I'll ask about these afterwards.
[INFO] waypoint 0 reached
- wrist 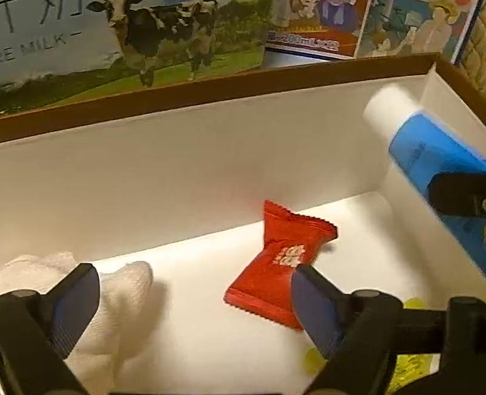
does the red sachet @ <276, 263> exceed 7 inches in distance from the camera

yes

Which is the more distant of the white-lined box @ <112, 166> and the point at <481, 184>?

the white-lined box @ <112, 166>

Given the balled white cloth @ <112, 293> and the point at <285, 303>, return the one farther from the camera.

the point at <285, 303>

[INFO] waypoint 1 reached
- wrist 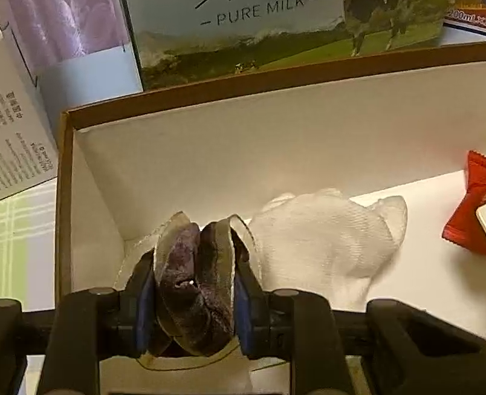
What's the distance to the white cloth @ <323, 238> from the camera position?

9 inches

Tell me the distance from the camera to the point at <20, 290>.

10 inches

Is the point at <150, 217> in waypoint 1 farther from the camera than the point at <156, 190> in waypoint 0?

yes

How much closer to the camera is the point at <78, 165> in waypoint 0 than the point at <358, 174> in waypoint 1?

3 inches

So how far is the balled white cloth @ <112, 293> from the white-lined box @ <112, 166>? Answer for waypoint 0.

2 inches

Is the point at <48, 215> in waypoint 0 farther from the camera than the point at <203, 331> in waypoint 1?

yes

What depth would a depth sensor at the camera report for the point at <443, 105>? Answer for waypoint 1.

10 inches

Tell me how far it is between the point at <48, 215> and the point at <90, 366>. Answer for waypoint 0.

3 inches

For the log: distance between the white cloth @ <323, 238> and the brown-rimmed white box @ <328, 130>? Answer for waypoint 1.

2 inches

